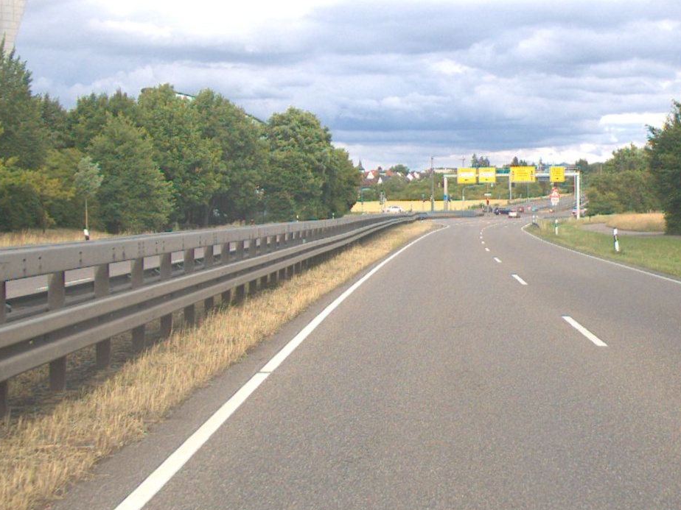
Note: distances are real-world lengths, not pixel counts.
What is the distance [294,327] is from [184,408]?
6.39m

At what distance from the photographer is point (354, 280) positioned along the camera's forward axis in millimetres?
26757

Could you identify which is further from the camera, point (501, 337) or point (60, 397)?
point (501, 337)

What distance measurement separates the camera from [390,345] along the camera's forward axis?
1382 cm

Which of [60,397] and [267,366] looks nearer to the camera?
[60,397]

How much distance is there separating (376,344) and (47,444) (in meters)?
6.53

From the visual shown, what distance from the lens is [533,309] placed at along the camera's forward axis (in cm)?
1875

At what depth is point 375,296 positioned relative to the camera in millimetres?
21582

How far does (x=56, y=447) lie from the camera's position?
7493 millimetres

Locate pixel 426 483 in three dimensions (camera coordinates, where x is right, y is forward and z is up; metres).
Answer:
(0.49, 6.77, -1.23)

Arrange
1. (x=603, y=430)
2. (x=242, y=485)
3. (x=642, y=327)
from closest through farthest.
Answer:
(x=242, y=485)
(x=603, y=430)
(x=642, y=327)

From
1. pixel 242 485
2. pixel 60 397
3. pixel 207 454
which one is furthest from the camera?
pixel 60 397

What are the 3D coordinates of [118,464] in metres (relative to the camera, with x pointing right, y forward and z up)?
(-1.32, 7.37, -1.20)

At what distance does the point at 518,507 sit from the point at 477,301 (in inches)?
548

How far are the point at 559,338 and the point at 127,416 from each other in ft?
23.1

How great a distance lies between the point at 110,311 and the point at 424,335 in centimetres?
581

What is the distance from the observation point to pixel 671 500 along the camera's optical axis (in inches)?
244

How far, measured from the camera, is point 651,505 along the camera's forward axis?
6218mm

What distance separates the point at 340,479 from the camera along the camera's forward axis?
6964mm

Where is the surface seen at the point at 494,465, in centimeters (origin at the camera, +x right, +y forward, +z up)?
(93, 719, -122)

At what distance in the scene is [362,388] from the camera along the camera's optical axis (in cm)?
1038

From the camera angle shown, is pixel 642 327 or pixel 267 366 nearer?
pixel 267 366

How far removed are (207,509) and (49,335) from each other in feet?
8.25
